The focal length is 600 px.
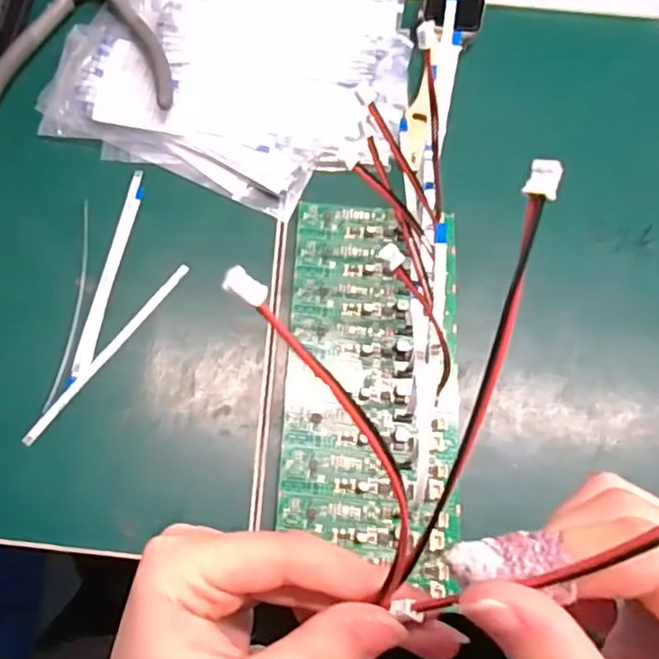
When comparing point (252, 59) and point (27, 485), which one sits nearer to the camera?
point (27, 485)

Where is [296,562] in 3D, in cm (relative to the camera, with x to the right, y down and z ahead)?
(-1.0, 6.5, 16.7)

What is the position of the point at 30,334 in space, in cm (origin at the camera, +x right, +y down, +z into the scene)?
(-15.4, 0.3, 28.6)

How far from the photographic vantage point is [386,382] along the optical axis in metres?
0.30

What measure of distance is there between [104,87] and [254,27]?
0.10 meters

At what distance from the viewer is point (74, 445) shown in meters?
0.28

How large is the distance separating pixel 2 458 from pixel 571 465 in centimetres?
27.4

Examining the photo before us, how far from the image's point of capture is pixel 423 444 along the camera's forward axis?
10.04 inches

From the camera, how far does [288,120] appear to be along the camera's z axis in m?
0.34

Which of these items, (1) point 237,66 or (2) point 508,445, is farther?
(1) point 237,66

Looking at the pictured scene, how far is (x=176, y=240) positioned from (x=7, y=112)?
0.415 feet

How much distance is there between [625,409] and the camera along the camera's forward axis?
0.33 m

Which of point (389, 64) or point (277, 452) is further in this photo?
point (389, 64)

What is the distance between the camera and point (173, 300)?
0.31 meters

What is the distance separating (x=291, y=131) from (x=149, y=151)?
80 mm

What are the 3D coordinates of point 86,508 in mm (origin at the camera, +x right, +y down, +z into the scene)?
(-116, 85, 270)

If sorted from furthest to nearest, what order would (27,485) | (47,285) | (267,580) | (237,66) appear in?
(237,66) → (47,285) → (27,485) → (267,580)

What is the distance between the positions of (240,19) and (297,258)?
0.499 feet

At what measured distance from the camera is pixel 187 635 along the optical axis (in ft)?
0.54

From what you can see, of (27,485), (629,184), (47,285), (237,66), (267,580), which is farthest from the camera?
(629,184)

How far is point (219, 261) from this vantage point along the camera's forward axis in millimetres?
318

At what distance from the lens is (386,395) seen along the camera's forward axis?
0.990ft

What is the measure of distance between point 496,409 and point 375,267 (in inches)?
3.66
